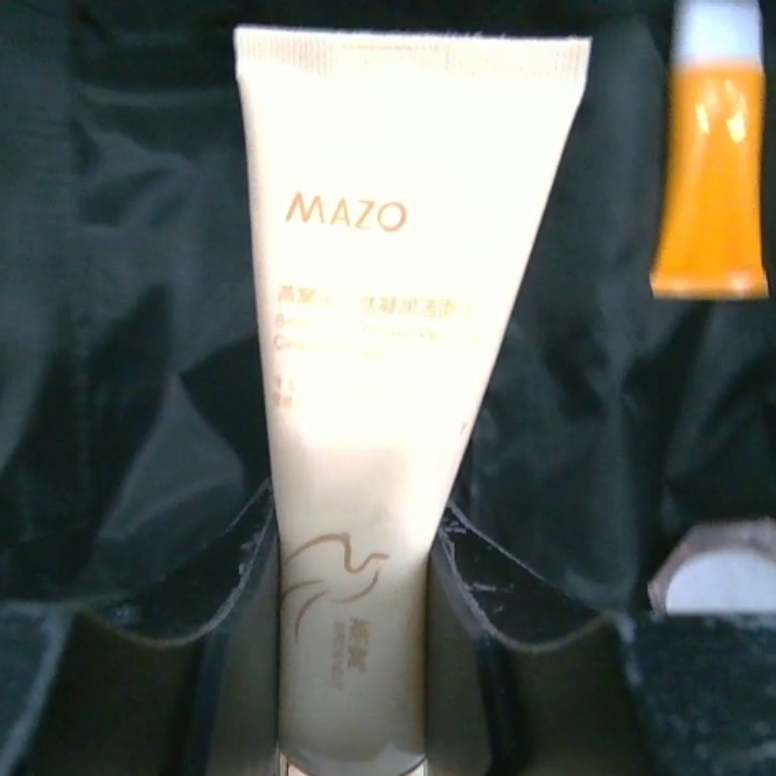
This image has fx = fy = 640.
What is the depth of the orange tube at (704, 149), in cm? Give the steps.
Real size ≈ 3.7 cm
Edges: (668, 149), (761, 149)
Size in the image = 761 - 668 = 93 px
Distance from the camera = focal length · real size / size in the image = 640 · 3.7 / 93 = 25.5 cm
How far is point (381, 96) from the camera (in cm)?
9.1
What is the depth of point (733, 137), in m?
0.26
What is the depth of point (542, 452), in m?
0.29
